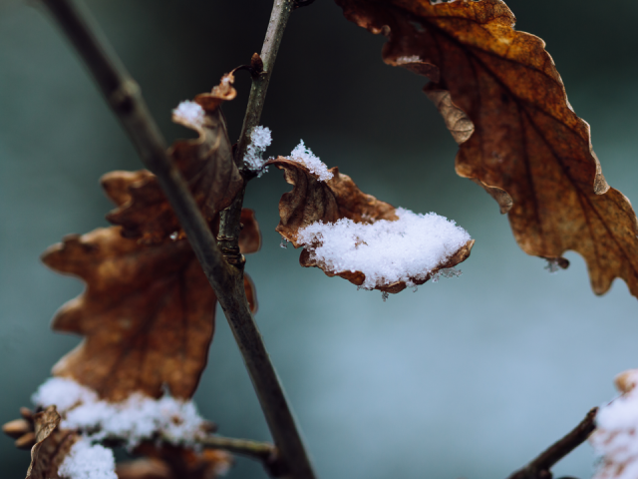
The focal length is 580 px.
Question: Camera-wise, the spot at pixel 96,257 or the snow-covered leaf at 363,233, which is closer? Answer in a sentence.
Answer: Of the spot at pixel 96,257 and the snow-covered leaf at 363,233, the lower depth value goes to the snow-covered leaf at 363,233.

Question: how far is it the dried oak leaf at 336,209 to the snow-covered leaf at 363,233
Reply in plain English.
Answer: Straight-line distance, the dried oak leaf at 336,209 to the snow-covered leaf at 363,233: 0.010 m.

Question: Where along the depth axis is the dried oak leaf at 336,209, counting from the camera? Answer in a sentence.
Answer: In camera coordinates, the dried oak leaf at 336,209 has a depth of 0.152 m.

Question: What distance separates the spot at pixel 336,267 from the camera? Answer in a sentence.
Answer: As far as I can tell, the spot at pixel 336,267 is 0.133 m from the camera.

